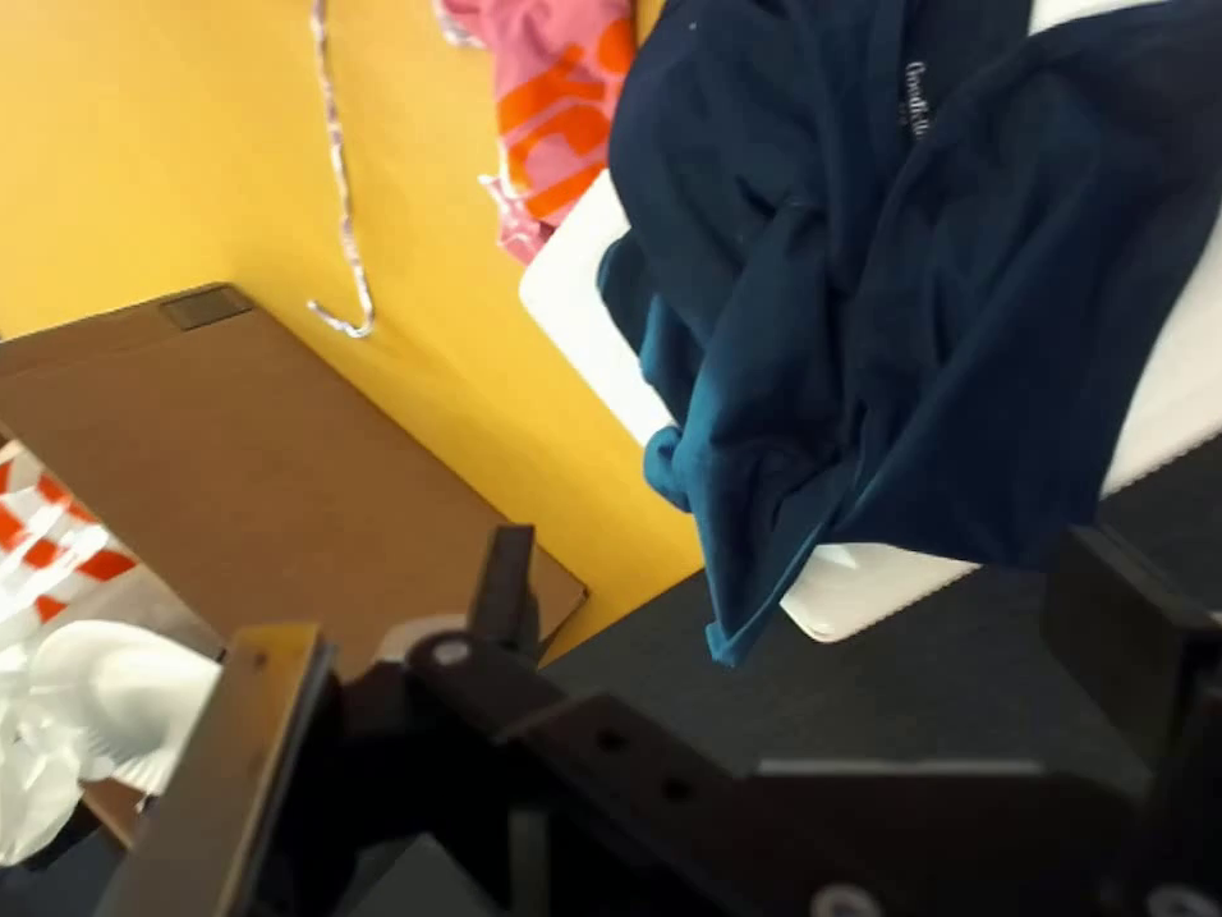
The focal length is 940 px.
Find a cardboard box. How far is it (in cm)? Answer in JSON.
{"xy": [292, 513], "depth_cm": 72.0}
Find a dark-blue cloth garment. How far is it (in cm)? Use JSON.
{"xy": [922, 183], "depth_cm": 38.4}
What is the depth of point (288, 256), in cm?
82.8
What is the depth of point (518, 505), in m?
0.805
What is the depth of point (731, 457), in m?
0.443
